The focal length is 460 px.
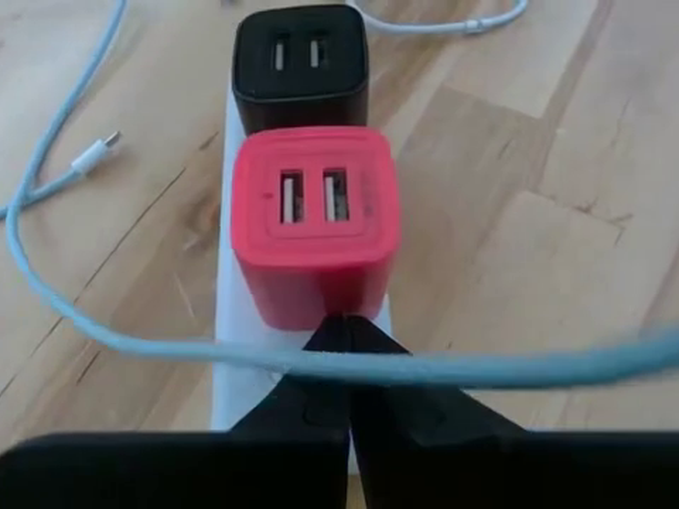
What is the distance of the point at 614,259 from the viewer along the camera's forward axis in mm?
166

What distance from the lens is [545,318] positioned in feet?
0.52

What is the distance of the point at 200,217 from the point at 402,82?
0.345 ft

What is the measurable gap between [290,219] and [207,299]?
3.43 inches

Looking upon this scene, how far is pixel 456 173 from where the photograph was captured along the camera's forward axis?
0.18 m

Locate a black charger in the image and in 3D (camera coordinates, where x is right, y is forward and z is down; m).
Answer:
(300,53), at (-0.009, 0.110, -0.048)

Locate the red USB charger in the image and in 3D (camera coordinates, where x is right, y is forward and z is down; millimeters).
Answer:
[314,224], at (-5, 88, -6)

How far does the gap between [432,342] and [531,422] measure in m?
0.04

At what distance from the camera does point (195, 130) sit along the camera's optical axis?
7.72 inches

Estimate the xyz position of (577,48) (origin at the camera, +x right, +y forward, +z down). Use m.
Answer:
(0.104, 0.208, -0.090)

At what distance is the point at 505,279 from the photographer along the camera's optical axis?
16.4 centimetres

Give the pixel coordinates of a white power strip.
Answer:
(244, 389)

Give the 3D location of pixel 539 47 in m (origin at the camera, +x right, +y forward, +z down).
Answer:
(0.088, 0.209, -0.092)

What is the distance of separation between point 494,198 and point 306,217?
0.363 feet

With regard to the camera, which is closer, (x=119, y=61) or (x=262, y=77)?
(x=262, y=77)

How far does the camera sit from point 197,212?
179 millimetres

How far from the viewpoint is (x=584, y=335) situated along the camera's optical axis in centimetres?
15.5

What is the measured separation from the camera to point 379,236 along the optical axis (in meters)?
0.09

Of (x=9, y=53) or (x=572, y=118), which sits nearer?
(x=572, y=118)

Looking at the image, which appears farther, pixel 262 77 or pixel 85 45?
pixel 85 45
